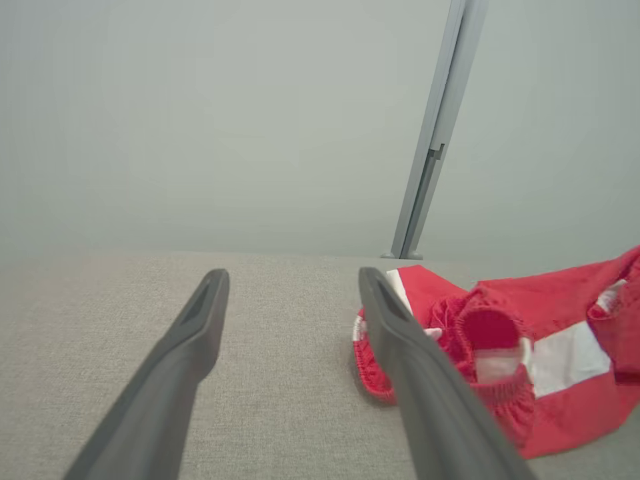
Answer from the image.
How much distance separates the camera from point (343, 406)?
~23.0 cm
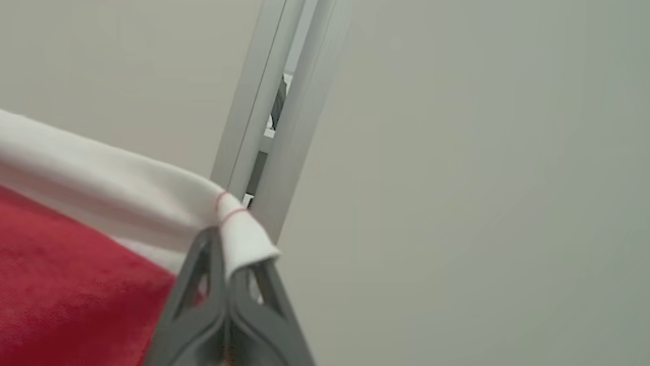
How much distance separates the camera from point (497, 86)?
~45.6 cm
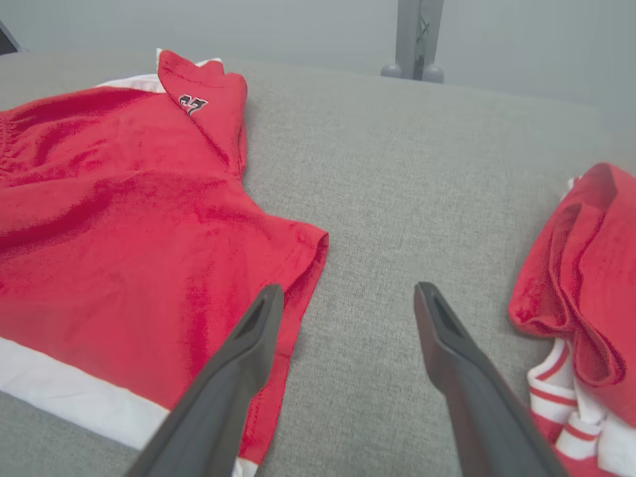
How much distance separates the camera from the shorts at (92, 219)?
~23.5 cm
